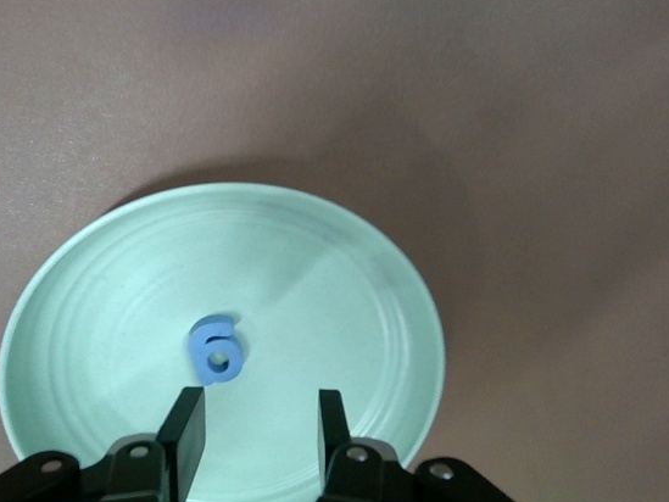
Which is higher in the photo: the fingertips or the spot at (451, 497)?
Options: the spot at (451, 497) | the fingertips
the fingertips
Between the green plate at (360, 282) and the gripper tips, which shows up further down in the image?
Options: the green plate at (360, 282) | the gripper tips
the gripper tips
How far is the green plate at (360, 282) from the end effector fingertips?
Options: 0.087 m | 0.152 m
0.087 m
